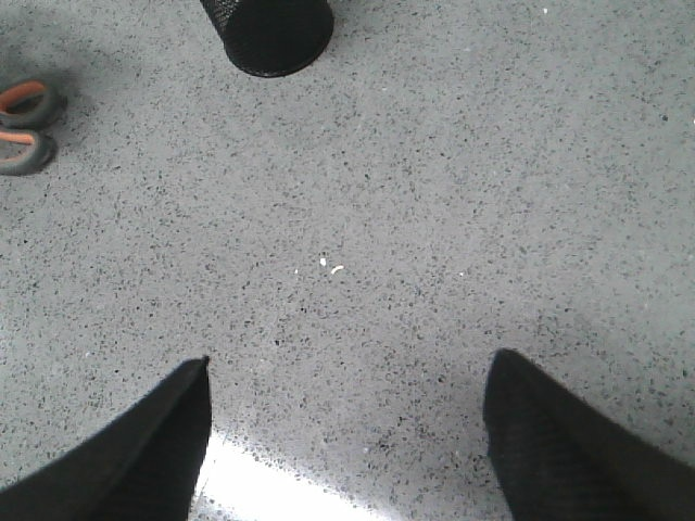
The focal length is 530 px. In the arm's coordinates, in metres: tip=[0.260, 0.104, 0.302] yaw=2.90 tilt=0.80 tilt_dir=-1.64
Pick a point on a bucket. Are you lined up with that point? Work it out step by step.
Bucket: at (267, 33)
Spot straight below the gripper: (418, 449)
Gap right in the picture ≈ -0.076 m
Gap up in the picture ≈ 0.268 m
Picture right, in the arm's axes = (cos(yaw), sin(yaw)) = (cos(2.90), sin(2.90)) = (-0.971, 0.239)
Picture up, in the arm's axes = (-sin(yaw), cos(yaw)) = (-0.239, -0.971)
Move = gap right × picture right + gap up × picture up = -0.076 × (-0.971, 0.239) + 0.268 × (-0.239, -0.971) = (0.010, -0.278) m
New position = tip + move = (0.260, 0.104) + (0.010, -0.278) = (0.270, -0.174) m
Distance to move = √(0.010² + (-0.278)²) = 0.278 m
Lined up (within 0.02 m)? 0.278 ≥ 0.02, so no
